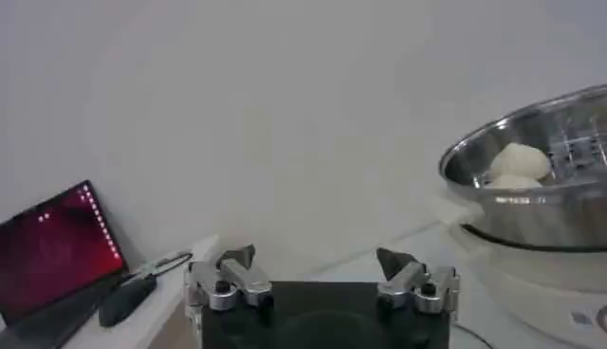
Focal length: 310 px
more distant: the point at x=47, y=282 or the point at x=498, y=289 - The point at x=47, y=282
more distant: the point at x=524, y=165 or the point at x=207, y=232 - The point at x=207, y=232
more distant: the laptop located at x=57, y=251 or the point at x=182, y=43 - The laptop located at x=57, y=251
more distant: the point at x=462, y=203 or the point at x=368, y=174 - The point at x=368, y=174
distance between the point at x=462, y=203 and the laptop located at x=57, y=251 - 36.3 inches
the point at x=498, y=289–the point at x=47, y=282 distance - 39.1 inches
